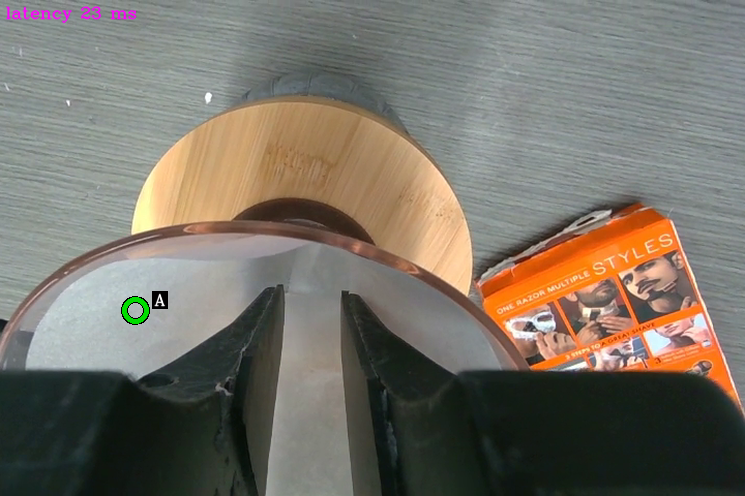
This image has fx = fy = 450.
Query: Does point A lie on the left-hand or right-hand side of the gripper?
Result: Horizontally, point A is offset from the gripper to the left.
